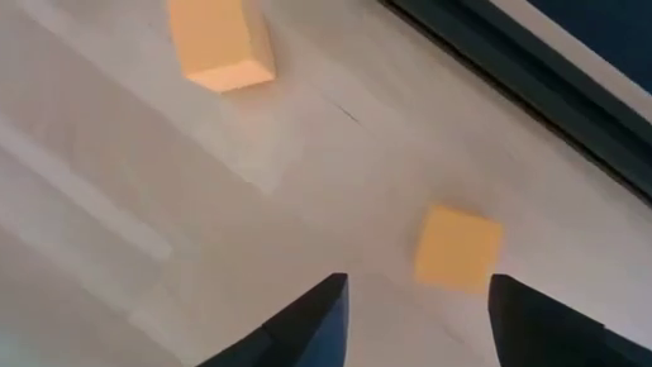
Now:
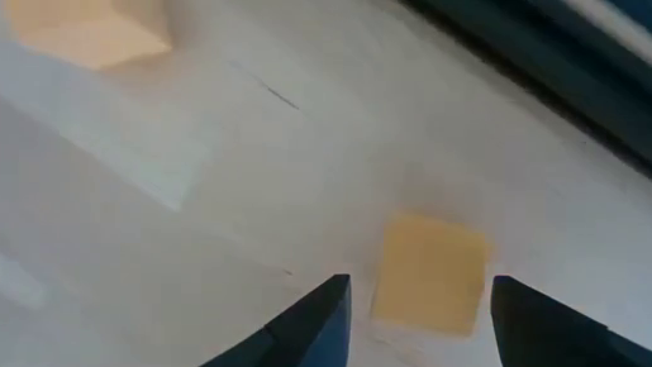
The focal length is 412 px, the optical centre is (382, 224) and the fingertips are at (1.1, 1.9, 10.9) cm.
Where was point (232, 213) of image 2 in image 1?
[310, 199]
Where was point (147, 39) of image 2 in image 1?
[261, 72]
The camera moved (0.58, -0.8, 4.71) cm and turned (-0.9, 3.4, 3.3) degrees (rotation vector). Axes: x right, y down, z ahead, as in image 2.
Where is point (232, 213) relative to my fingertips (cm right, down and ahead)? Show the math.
Match in image 1: (310, 199)
Lens distortion: small
Corrected for the turn = (310, 199) rotated by (0.9, -3.4, -3.3) degrees = (283, 197)
Shift in x = 283 - 232 = 51 px
Pixels from centre = 283 - 382 = -99 px
Depth = (focal length · move right - pixels from centre · move ahead) / shift = (412 · 0.58 - (-99) · 4.71) / 51 = (238.96 - (-466.29)) / 51 = 705.25 / 51 = 13.8 cm
Right of the camera = (x - centre x) · depth / focal length = (232 - 382) · 13.8 / 412 = -5.0 cm
Down from the camera = (y - centre y) · depth / focal length = (213 - 224) · 13.8 / 412 = -0.4 cm
Offset = (right, down, depth) - fingertips = (-5.0, -0.4, 13.8) - (1.1, 1.9, 10.9) = (-6.1, -2.3, 2.9) cm
Would closing now pinch that exact spot? no
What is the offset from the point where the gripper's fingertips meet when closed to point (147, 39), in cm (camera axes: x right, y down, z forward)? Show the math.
Match in image 1: (261, 72)
Lens distortion: small
Corrected for the turn = (261, 72) rotated by (0.9, -3.4, -3.3) degrees = (224, 70)
Shift in x = 224 - 147 = 77 px
Pixels from centre = 224 - 382 = -158 px
Depth = (focal length · move right - pixels from centre · move ahead) / shift = (412 · 0.58 - (-158) · 4.71) / 77 = (238.96 - (-744.18)) / 77 = 983.14 / 77 = 12.8 cm
Right of the camera = (x - centre x) · depth / focal length = (147 - 382) · 12.8 / 412 = -7.3 cm
Down from the camera = (y - centre y) · depth / focal length = (39 - 224) · 12.8 / 412 = -5.7 cm
Offset = (right, down, depth) - fingertips = (-7.3, -5.7, 12.8) - (1.1, 1.9, 10.9) = (-8.4, -7.6, 1.9) cm
Would closing now pinch that exact spot? no
